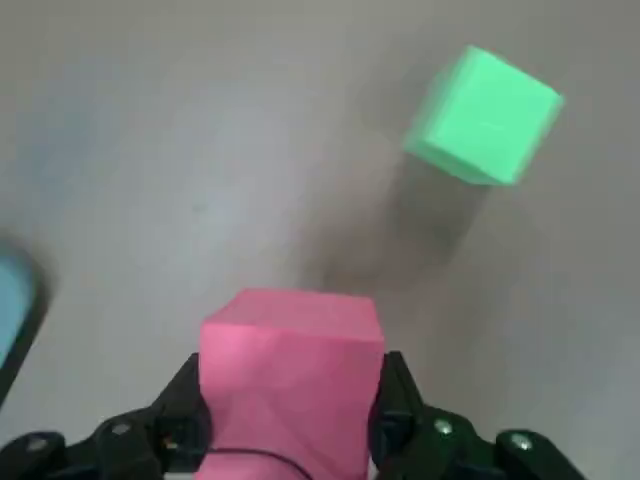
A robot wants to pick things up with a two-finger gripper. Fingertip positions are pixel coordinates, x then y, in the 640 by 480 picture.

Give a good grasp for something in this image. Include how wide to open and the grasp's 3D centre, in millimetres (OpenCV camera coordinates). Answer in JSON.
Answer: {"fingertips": [[455, 54], [477, 193]], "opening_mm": 90, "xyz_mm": [94, -77, 251]}

